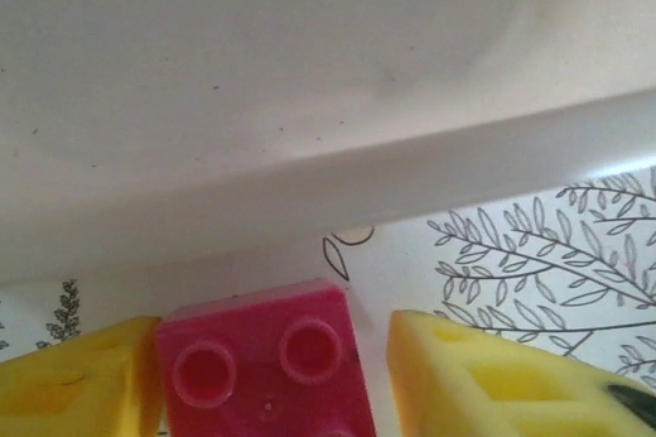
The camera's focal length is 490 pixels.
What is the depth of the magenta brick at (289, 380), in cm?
7.7
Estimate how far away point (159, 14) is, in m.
0.10
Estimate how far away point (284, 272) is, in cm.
9.8
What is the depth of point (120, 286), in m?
0.10
